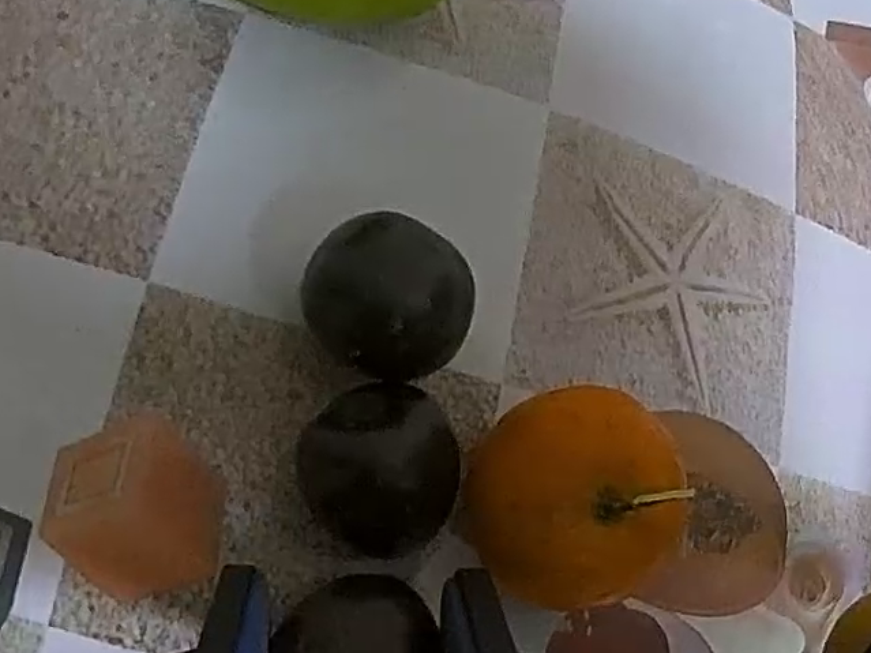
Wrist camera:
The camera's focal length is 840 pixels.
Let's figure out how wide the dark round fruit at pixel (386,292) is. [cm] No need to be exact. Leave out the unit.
3

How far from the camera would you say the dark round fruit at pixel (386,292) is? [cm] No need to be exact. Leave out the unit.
13

